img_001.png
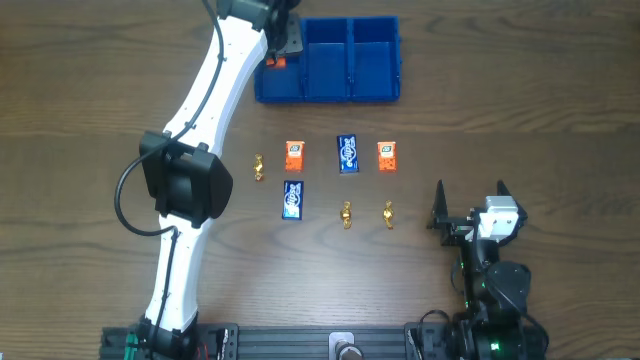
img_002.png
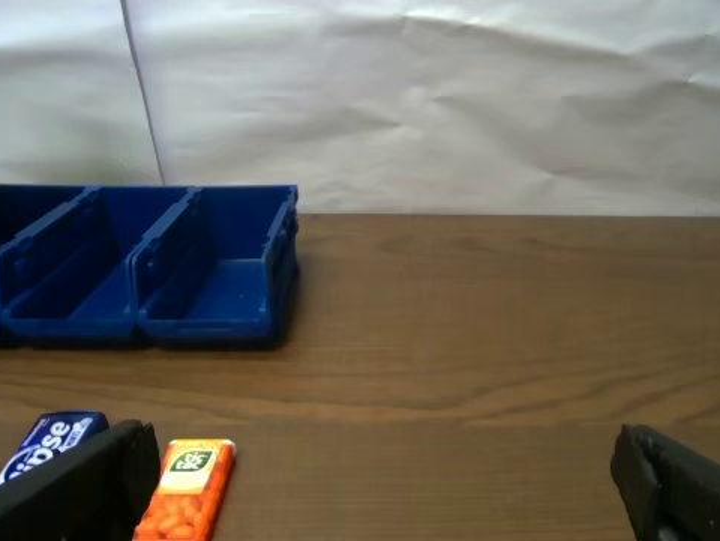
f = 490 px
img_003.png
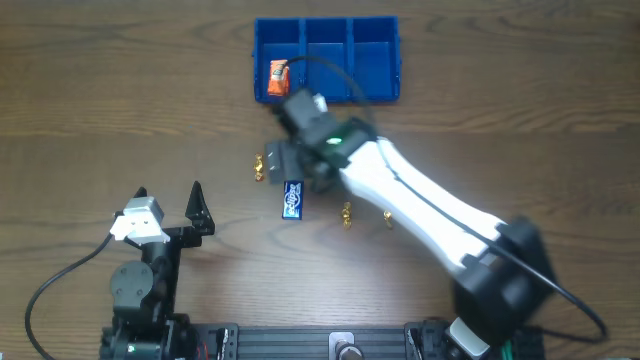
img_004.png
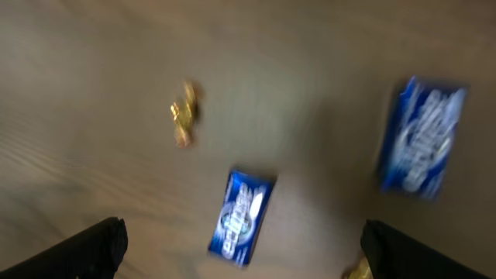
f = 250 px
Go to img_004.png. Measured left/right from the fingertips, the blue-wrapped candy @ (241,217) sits 6mm to the left.
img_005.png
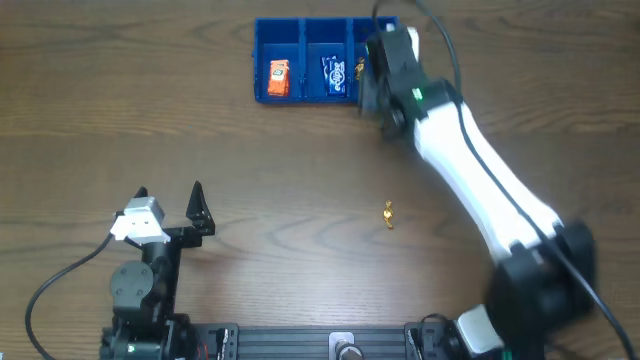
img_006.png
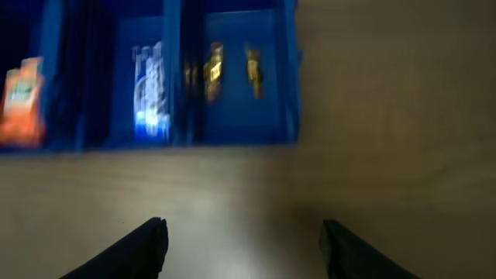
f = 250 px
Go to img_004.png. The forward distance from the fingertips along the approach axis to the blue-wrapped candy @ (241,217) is 77mm.
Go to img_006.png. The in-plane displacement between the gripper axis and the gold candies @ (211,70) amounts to 43mm to the left and 12mm up.
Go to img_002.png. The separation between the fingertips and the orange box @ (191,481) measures 213mm.
